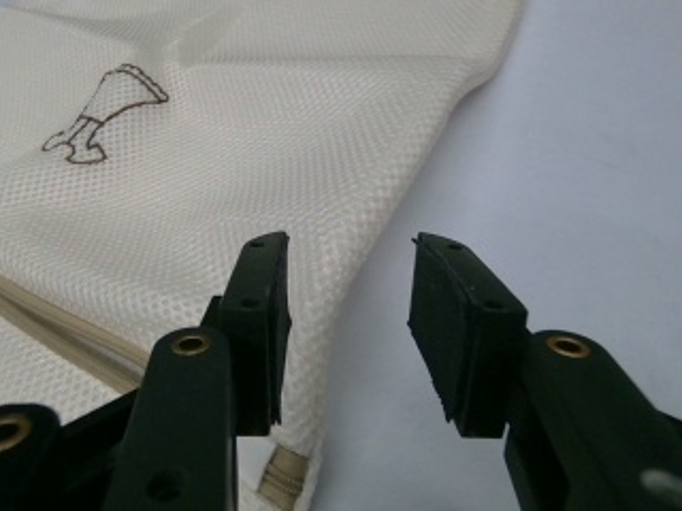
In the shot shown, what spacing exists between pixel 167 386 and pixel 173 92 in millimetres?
246

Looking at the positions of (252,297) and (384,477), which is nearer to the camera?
(252,297)

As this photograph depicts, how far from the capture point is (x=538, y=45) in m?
0.277

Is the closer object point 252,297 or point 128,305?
point 252,297

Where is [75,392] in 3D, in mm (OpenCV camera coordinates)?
(-101, 52, 169)

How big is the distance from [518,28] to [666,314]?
0.195m

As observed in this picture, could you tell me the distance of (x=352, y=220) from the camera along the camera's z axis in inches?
6.78

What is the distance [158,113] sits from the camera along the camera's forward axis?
25.7 cm

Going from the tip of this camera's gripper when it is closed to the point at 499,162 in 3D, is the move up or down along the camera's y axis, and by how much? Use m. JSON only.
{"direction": "up", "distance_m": 0.051}

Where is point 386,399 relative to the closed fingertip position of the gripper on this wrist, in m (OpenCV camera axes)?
(0.015, 0.045, 0.053)

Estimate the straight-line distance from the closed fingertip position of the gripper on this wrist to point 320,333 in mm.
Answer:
34

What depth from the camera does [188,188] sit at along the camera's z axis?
23.0cm

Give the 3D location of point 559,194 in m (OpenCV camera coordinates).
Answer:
(0.097, -0.027, 0.212)

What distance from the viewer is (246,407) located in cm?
7.6

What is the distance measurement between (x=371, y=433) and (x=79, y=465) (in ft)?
0.374

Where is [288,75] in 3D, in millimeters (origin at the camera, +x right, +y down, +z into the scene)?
(-29, -98, 251)

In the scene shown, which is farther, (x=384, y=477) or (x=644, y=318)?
(x=644, y=318)

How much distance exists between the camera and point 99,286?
0.184 meters

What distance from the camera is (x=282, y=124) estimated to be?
0.783ft

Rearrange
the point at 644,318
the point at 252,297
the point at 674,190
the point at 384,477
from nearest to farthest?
the point at 252,297 < the point at 384,477 < the point at 644,318 < the point at 674,190

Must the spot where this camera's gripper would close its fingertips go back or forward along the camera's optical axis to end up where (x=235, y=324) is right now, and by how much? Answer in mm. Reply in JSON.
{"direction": "back", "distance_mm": 39}

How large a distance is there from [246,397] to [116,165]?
8.15 inches

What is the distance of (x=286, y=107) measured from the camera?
9.57 inches

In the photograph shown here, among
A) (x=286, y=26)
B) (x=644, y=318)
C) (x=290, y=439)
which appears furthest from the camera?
(x=286, y=26)

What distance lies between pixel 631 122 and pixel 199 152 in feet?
0.716

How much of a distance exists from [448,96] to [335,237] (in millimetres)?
99

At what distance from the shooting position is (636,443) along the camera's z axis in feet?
0.181
